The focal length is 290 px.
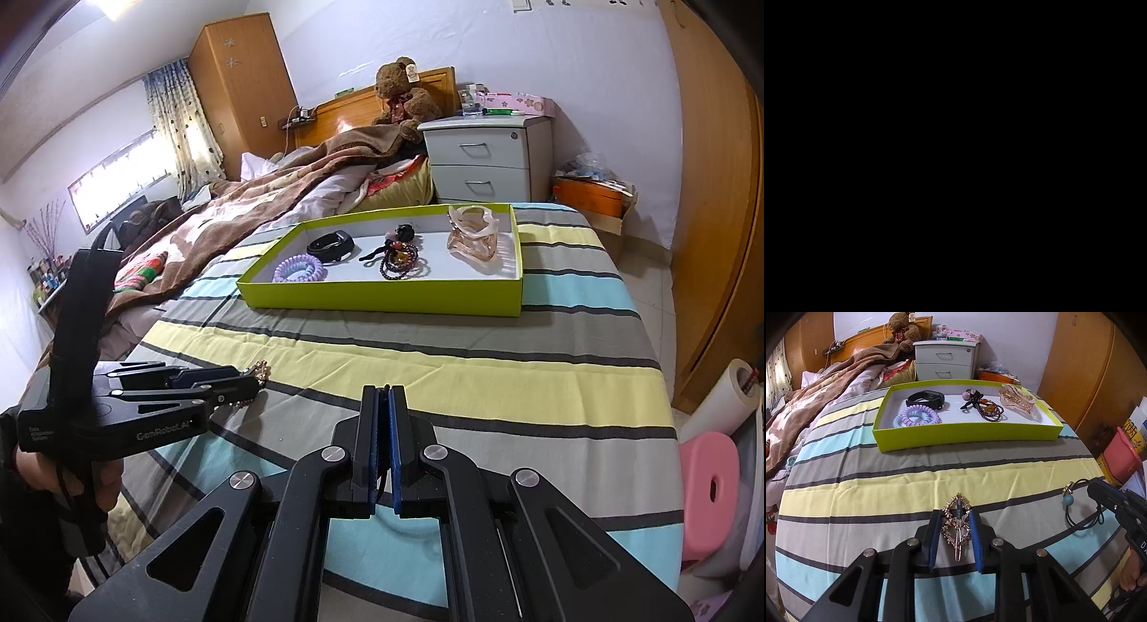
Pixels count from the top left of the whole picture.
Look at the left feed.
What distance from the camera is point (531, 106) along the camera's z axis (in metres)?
0.798

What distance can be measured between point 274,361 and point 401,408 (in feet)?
0.534

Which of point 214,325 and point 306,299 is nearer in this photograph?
point 306,299

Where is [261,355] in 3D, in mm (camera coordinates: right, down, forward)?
(-103, 29, 242)

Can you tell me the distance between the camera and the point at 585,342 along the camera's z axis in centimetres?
16.6

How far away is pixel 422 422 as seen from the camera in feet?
0.313

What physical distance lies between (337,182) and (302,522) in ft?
3.154

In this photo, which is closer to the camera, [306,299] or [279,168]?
[306,299]

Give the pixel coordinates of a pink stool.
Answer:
(711,483)

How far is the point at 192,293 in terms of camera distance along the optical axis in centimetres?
40.3

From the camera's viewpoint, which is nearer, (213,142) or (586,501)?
(586,501)

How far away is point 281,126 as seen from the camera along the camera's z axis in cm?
185.8

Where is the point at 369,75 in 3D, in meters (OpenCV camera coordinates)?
(-0.064, -1.495, 1.330)

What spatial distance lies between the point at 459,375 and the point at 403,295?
0.251ft

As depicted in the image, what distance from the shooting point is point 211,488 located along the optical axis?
0.150m

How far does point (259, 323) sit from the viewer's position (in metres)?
0.280

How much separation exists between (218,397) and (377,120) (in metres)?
1.351

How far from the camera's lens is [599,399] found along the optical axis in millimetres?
133
